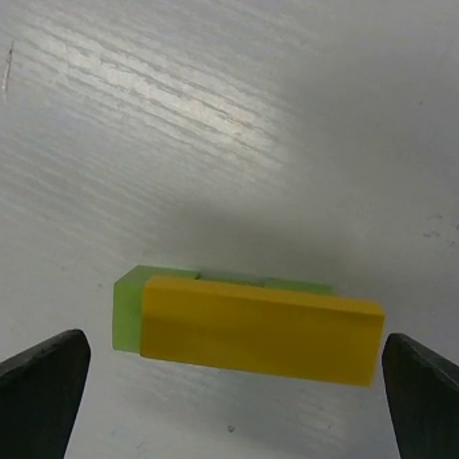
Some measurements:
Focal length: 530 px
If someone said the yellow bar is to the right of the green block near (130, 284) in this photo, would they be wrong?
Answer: no
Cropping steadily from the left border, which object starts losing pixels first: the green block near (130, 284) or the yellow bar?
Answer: the green block
